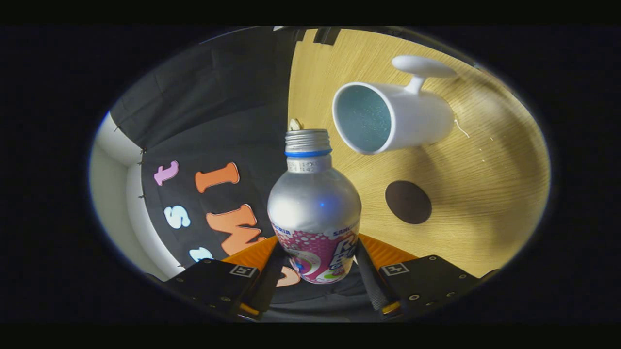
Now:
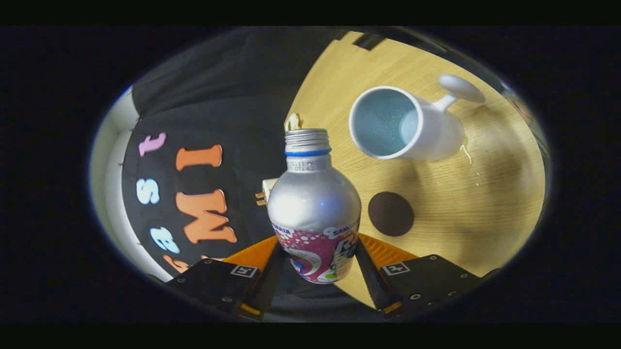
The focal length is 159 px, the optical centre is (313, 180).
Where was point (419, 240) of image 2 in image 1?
[442, 225]
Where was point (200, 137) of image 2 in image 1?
[211, 159]
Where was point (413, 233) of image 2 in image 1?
[434, 219]
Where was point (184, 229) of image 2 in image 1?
[221, 246]
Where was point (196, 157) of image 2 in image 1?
[214, 177]
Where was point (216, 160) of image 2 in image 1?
[234, 177]
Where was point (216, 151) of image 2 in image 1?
[232, 169]
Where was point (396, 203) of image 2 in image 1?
[410, 190]
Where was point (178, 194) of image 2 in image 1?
[208, 214]
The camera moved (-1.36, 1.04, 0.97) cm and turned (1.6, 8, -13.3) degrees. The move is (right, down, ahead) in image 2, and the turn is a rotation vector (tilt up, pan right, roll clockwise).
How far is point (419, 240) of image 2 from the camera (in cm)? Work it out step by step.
Same point in image 1: (442, 225)
Lens distortion: too large to triangulate
Depth ≈ 13.5 cm
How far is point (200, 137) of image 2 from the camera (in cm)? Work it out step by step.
Same point in image 1: (211, 159)
Lens distortion: too large to triangulate
Depth ≈ 49.6 cm
